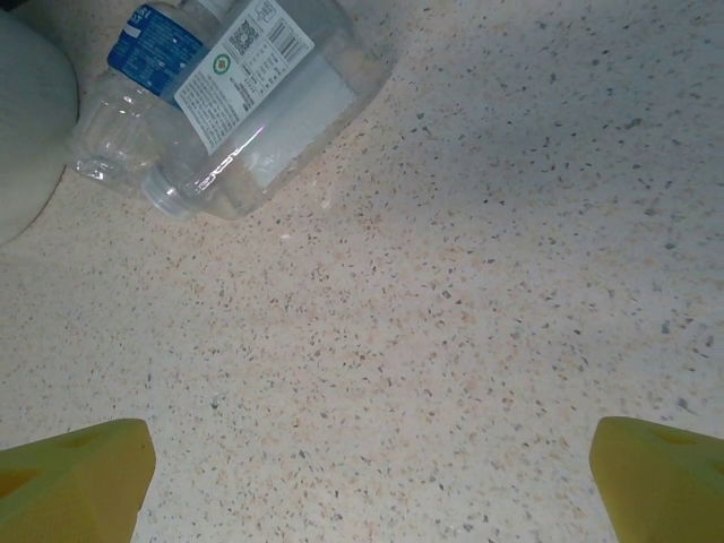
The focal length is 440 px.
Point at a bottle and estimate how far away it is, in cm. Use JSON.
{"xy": [285, 76], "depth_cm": 23.5}
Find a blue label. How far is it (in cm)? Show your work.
Location: (154, 48)
Edges: (133, 80), (172, 22)
Apparent span = sqrt((172 - 133)**2 + (80 - 22)**2) = 70 px
True span ~ 4.5 cm
Depth = focal length * true span / apparent span = 440 * 4.5 / 70 = 28.3 cm
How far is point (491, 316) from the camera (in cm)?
22.2
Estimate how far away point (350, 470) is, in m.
0.240
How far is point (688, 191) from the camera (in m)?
0.194
